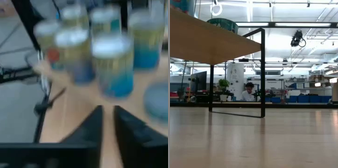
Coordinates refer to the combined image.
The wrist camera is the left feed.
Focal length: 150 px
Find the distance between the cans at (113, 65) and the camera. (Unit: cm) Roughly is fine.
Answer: 22 cm
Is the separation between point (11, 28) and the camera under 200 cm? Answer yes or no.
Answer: no
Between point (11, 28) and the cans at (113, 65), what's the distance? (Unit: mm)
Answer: 4234 mm
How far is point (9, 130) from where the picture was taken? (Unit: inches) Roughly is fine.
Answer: 60 in
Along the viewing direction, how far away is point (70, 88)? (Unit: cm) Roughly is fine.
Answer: 32 cm
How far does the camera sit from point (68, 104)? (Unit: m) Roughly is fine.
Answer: 0.49 m
